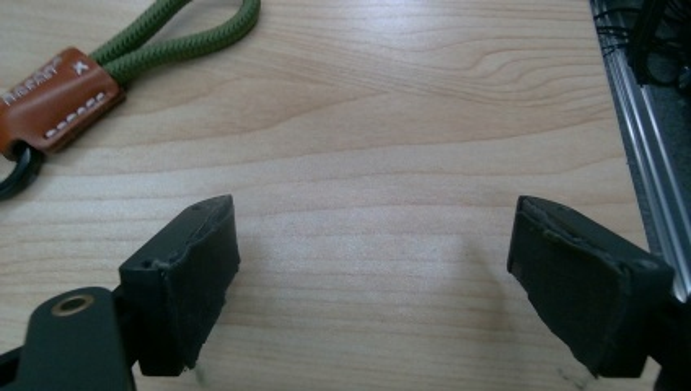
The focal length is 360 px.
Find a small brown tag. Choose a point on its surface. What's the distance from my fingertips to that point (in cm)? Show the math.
Where the fingertips would meet: at (372, 215), depth: about 11.2 cm
Small brown tag: at (51, 106), depth: about 11.0 cm
Forward = object depth - fingertip depth = 11.0 - 11.2 = -0.2 cm
Right of the fingertips: about -10.1 cm
Down from the fingertips: about -3.4 cm
Distance = sqrt(forward^2 + right^2 + down^2) = sqrt((-0.2)^2 + (-10.1)^2 + (-3.4)^2) = 10.7 cm
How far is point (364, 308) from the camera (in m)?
0.101
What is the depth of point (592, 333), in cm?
6.6
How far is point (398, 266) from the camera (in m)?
0.106
